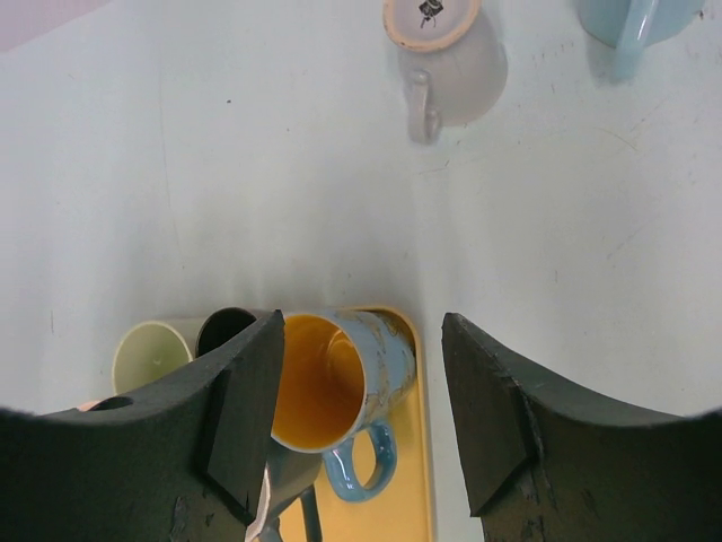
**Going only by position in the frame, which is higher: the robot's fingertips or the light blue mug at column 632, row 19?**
the light blue mug at column 632, row 19

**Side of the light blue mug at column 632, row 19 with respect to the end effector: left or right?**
right

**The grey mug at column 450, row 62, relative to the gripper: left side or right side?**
right

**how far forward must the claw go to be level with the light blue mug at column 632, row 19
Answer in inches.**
8.5 in

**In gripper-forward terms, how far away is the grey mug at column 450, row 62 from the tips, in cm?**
22.3 cm

